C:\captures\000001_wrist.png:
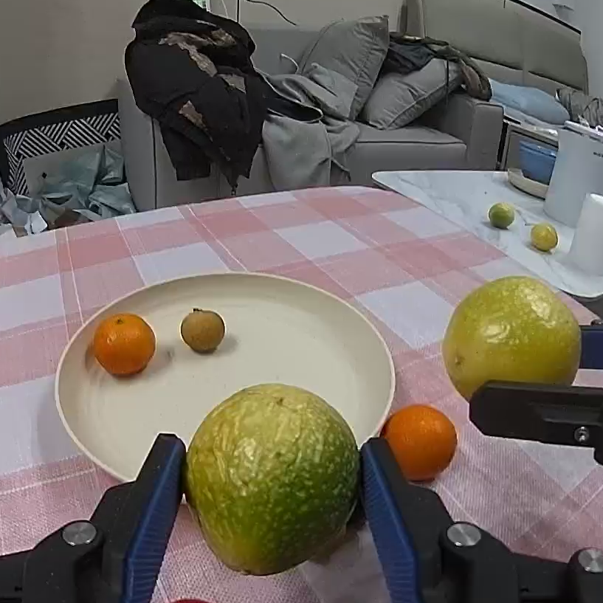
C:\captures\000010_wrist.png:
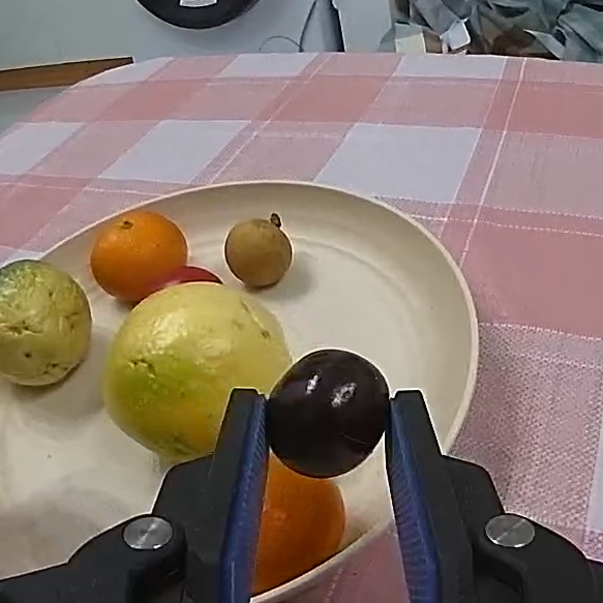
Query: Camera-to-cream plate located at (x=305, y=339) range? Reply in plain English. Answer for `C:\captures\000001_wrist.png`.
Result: Seen from the camera, the cream plate located at (x=305, y=339) lies at a depth of 12.2 in.
